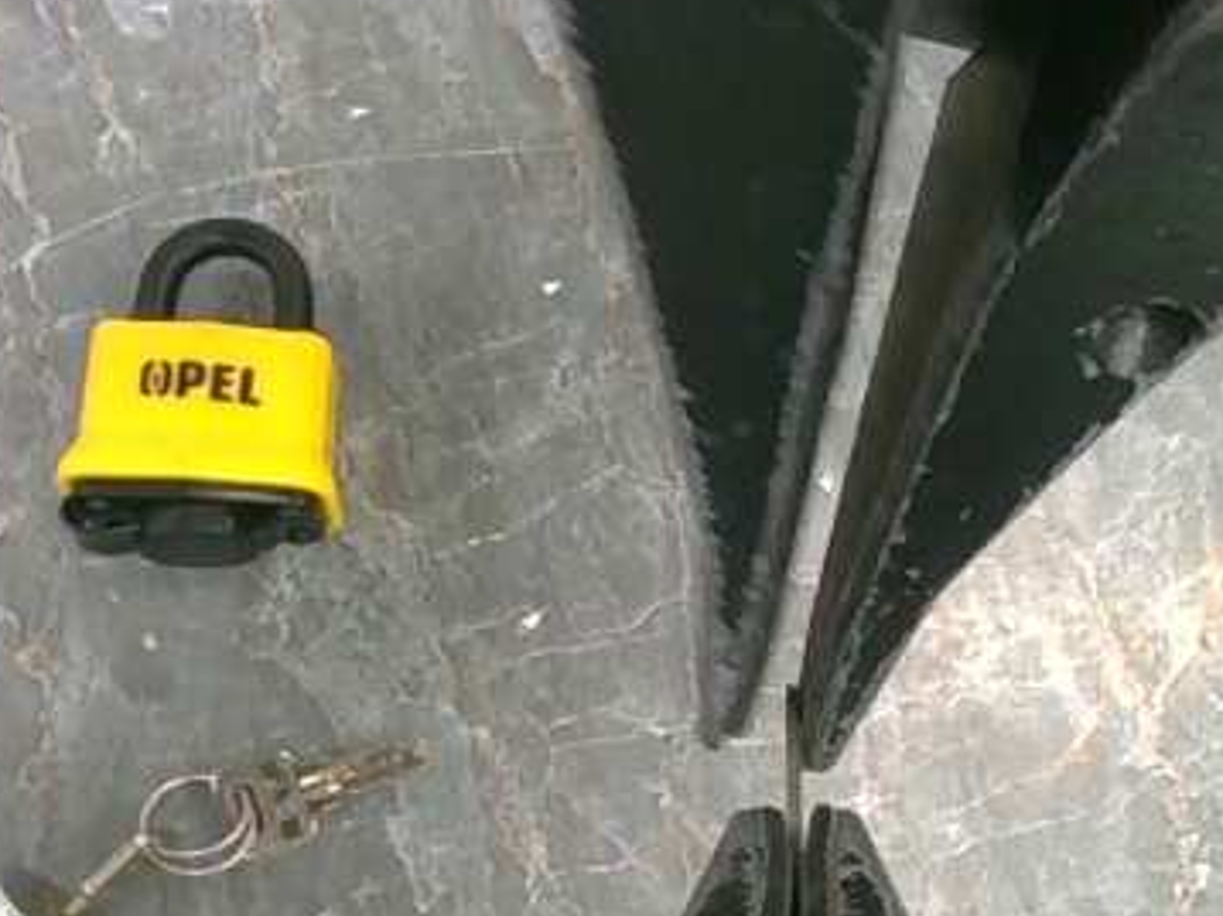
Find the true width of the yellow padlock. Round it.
Close to 2 inches.
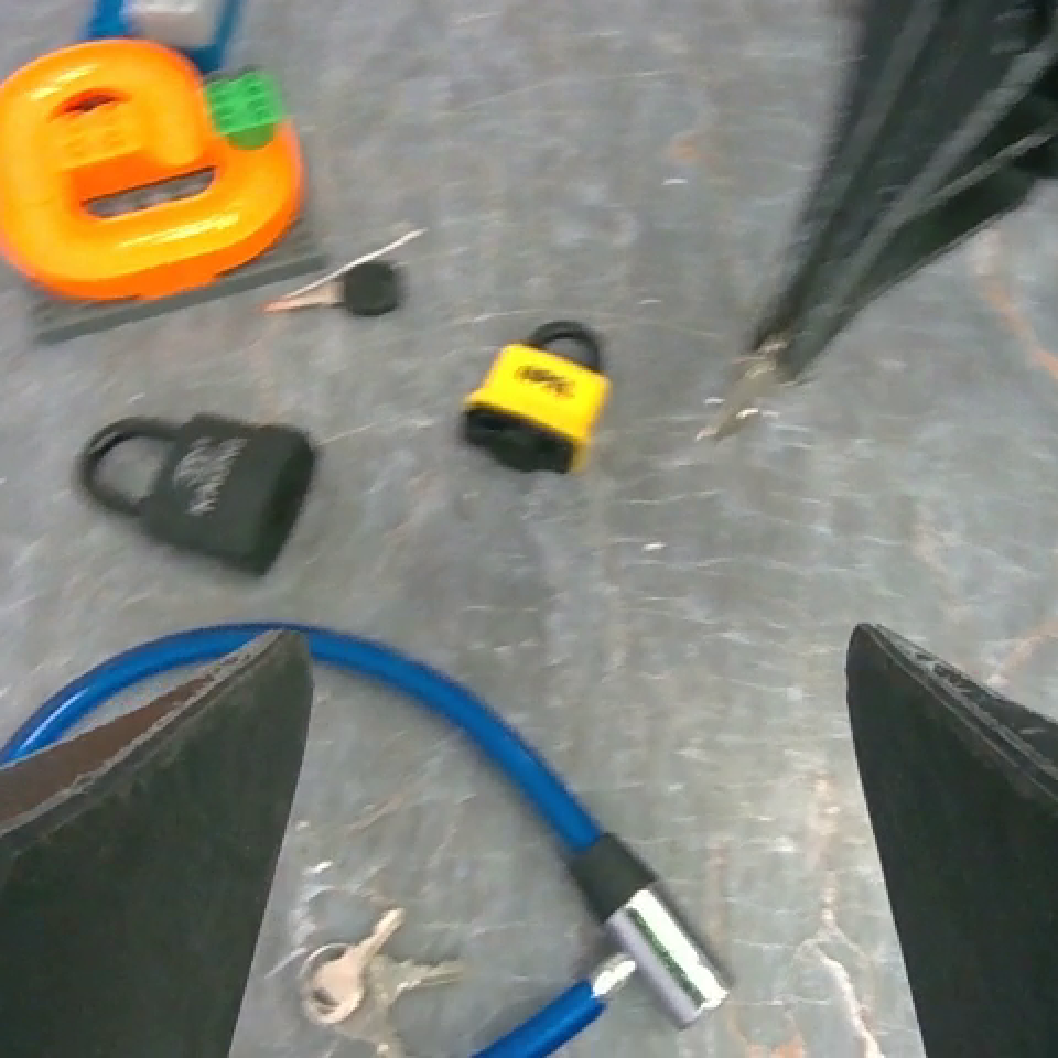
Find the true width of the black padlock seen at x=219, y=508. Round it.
Close to 2 inches.
